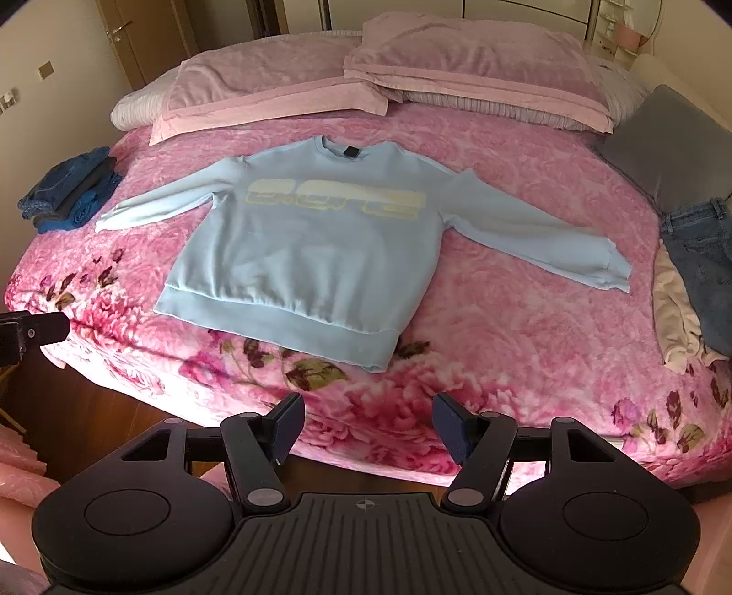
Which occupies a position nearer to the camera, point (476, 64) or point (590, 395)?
point (590, 395)

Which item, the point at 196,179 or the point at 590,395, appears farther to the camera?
the point at 196,179

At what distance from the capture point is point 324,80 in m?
0.670

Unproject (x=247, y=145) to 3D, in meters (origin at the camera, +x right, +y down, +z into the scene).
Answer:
(-0.286, -0.432, 0.719)

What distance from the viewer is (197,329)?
0.443 metres

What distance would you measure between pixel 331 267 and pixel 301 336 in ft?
0.376

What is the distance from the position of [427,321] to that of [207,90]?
2.826ft

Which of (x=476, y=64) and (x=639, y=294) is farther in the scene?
(x=476, y=64)

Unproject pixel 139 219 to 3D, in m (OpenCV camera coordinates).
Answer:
(-0.495, -0.226, 0.607)

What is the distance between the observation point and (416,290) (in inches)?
17.85

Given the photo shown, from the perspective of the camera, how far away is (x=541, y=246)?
0.474 meters

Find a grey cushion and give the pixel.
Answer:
(672, 151)

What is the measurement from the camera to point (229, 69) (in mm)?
707

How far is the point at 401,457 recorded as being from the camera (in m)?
0.384

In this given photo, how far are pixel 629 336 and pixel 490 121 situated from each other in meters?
0.615

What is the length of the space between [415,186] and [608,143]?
0.534 meters

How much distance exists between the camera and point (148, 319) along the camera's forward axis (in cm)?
46.2

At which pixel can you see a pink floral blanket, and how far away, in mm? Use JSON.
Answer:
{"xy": [480, 329], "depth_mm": 421}

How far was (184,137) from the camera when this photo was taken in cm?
79.2
